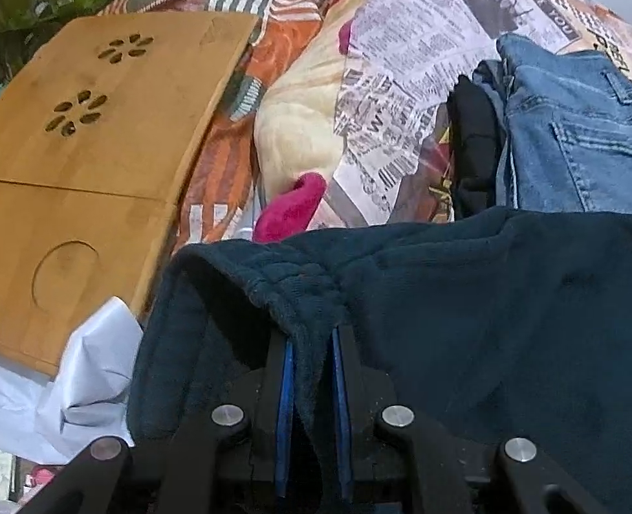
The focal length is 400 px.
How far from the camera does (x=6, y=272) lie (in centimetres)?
26.9

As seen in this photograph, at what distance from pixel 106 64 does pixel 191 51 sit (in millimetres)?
115

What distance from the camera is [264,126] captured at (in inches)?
13.94

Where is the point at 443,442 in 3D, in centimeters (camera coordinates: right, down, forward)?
(2.5, 3.6, 6.9)

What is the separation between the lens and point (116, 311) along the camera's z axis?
24.4cm

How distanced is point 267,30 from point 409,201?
1.545ft

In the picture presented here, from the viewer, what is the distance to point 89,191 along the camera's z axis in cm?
31.6

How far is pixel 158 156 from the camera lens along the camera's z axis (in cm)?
34.2

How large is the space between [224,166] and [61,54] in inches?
13.29

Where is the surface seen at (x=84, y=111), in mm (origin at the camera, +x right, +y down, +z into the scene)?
(-259, -159, 367)

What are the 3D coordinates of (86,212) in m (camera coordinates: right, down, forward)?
(-0.201, -0.037, 0.305)

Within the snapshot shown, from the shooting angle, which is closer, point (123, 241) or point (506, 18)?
point (123, 241)

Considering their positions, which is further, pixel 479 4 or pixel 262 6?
pixel 262 6

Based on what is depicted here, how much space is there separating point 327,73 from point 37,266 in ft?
1.168

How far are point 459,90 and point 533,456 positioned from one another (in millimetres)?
364

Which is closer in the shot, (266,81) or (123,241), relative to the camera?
(123,241)

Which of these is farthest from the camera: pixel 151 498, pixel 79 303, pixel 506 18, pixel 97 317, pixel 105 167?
pixel 506 18

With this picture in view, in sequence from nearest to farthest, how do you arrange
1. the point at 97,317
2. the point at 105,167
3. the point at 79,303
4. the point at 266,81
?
the point at 97,317 → the point at 79,303 → the point at 105,167 → the point at 266,81

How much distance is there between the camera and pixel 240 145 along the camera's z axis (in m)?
0.415

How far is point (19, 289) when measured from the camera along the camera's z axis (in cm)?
26.4

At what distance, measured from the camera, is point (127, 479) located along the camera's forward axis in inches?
2.43

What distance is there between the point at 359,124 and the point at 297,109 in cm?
6.4

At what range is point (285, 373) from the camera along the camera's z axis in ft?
0.295
